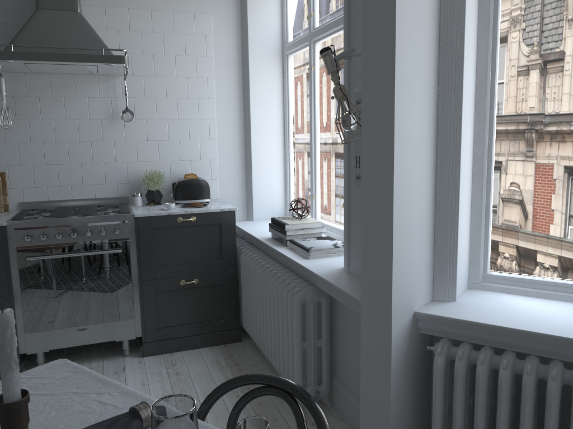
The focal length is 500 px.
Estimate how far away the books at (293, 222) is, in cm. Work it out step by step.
Edges: (271, 223), (321, 223)
Physical span ≈ 34.2 cm
Span in the image = 321 - 271 = 50 px
Distance = focal length * physical span / span in the image = 500 * 34.2 / 50 = 342.0 cm
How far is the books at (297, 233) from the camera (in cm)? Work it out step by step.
Edges: (269, 231), (326, 232)
Physical span ≈ 39.0 cm
Span in the image = sqrt((326 - 269)^2 + (232 - 231)^2) = 57 px
Distance = focal length * physical span / span in the image = 500 * 39.0 / 57 = 342.1 cm
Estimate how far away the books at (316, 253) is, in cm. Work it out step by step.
Edges: (289, 248), (343, 252)
Physical span ≈ 33.1 cm
Span in the image = sqrt((343 - 289)^2 + (252 - 248)^2) = 54 px
Distance = focal length * physical span / span in the image = 500 * 33.1 / 54 = 306.5 cm
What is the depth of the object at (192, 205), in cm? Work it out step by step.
Edges: (180, 206), (207, 204)
Physical span ≈ 20.4 cm
Span in the image = sqrt((207 - 180)^2 + (206 - 204)^2) = 27 px
Distance = focal length * physical span / span in the image = 500 * 20.4 / 27 = 377.8 cm
